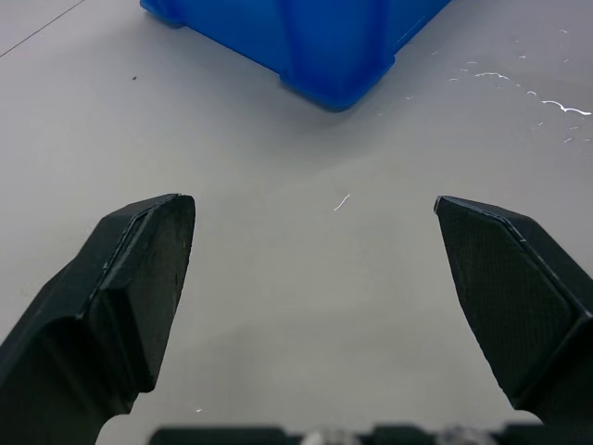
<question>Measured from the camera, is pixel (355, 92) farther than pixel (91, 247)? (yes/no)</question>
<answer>yes</answer>
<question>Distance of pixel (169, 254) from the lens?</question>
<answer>approximately 3.0 inches</answer>
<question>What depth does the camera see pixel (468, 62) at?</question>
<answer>approximately 7.9 inches</answer>
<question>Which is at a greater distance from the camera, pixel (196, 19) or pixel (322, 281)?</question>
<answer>pixel (196, 19)</answer>
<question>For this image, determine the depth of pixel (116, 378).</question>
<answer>approximately 2.4 inches</answer>
